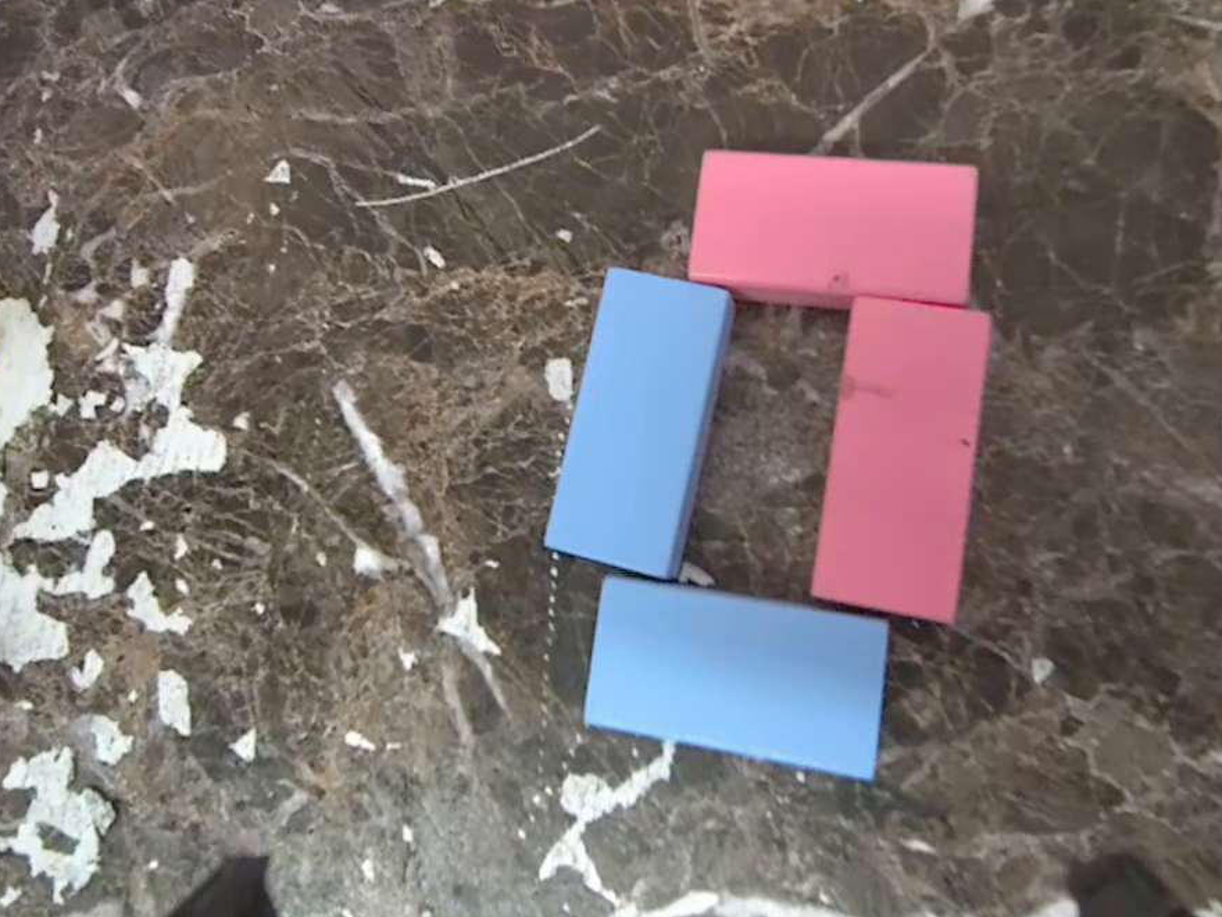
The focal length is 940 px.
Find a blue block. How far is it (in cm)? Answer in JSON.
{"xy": [740, 675], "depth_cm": 19.2}
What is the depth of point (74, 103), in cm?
26.6
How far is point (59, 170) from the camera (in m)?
0.26
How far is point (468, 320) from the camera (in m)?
0.23
